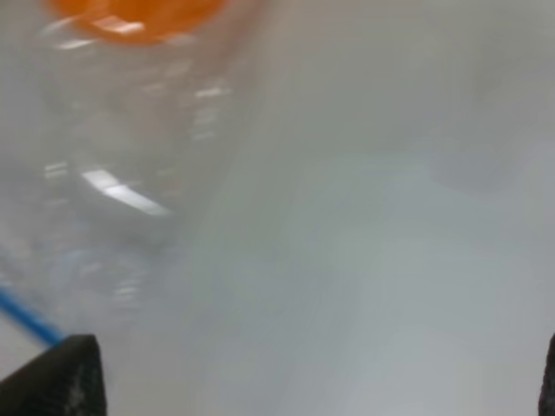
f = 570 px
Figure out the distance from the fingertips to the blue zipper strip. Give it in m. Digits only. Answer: 0.233
